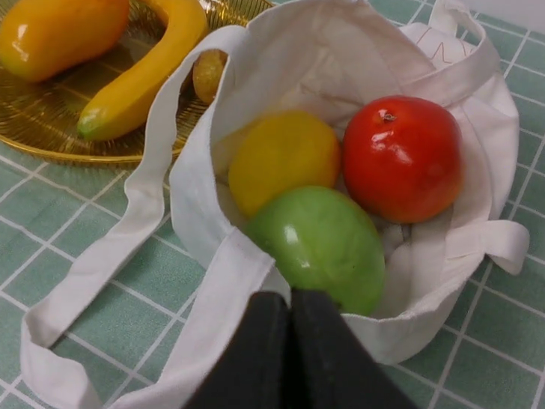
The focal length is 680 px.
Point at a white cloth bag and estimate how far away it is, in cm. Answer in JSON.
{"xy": [323, 57], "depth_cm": 46.3}
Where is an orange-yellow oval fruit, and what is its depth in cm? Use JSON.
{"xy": [64, 23], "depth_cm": 49.8}
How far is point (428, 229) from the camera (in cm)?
42.8
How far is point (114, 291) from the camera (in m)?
0.40
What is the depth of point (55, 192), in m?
0.45
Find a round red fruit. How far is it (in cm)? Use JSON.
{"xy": [403, 135], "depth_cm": 39.0}
